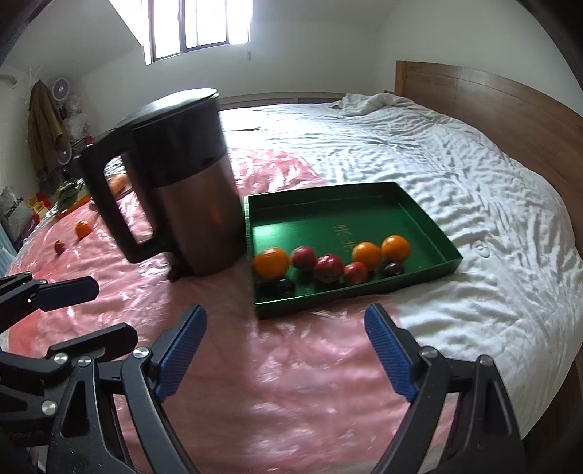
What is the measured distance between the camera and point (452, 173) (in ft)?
1.685

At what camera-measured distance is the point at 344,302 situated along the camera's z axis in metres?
0.238

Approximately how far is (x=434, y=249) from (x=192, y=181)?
36.6cm

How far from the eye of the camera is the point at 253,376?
0.571 ft

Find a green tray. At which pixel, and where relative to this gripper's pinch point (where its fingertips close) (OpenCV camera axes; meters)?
[327,215], offset (0.072, -0.087, 0.255)

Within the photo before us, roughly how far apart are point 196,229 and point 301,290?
5.88 inches

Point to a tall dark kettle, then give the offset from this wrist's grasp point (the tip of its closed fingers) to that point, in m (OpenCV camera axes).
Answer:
(175, 182), offset (-0.117, -0.102, 0.082)

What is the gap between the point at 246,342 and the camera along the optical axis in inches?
8.15

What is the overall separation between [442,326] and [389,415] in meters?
0.121

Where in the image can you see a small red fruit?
[60, 248]

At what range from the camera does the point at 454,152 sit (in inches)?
22.76

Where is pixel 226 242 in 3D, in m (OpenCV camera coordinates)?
(-0.081, -0.003, 0.303)

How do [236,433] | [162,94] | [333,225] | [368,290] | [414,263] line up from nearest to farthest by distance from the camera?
1. [236,433]
2. [368,290]
3. [414,263]
4. [333,225]
5. [162,94]

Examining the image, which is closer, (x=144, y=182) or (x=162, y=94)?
(x=144, y=182)

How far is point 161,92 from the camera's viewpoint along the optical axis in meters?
1.456

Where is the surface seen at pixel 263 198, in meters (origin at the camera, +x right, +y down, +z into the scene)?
(-0.039, -0.081, 0.392)

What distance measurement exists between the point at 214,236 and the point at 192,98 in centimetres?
17.4

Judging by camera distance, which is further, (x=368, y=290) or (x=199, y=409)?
(x=368, y=290)

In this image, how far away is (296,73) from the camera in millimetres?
1546

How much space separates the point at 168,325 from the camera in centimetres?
21.8
